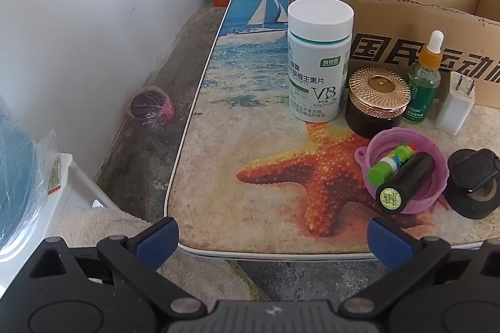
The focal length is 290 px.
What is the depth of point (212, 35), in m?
1.285
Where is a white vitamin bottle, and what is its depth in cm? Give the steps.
Pixel: (318, 60)
Edge pixels: (288, 58), (348, 61)
Size in the image = √((348 − 288)² + (61 − 58)²) = 60 px
Physical size ≈ 4.9 cm
Depth = focal length × physical size ÷ size in the image = 290 × 4.9 ÷ 60 = 23.7 cm
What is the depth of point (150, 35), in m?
1.054
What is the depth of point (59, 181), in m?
0.398
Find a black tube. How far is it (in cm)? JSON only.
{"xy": [406, 184], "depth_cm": 18.7}
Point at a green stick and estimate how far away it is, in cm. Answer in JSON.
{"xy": [391, 164], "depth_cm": 20.6}
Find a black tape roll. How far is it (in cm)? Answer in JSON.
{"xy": [479, 198], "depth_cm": 20.4}
